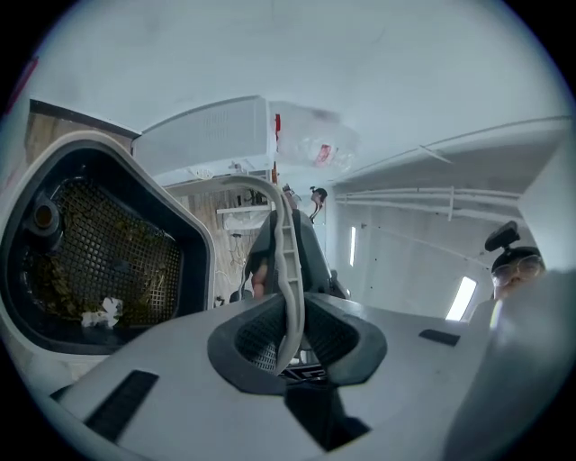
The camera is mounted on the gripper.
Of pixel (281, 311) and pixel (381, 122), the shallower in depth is pixel (281, 311).
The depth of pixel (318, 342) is 8.1 centimetres.
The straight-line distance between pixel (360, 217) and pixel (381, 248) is 106.6 centimetres.
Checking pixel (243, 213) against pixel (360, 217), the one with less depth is pixel (243, 213).
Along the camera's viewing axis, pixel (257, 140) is 48.9 centimetres out.
